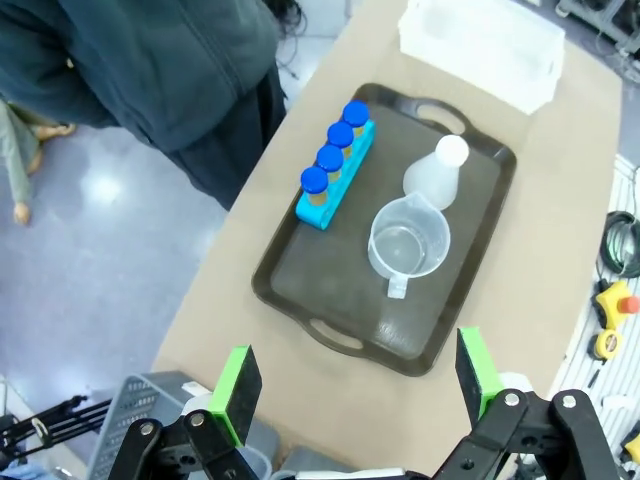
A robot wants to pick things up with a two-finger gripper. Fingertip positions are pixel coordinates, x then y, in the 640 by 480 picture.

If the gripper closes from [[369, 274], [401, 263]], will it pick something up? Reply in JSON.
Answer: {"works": true}

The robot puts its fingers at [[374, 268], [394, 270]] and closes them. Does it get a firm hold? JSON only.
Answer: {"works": false, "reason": "finger_hits_object"}

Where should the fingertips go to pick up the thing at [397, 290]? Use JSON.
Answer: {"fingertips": [[374, 277], [400, 264]]}

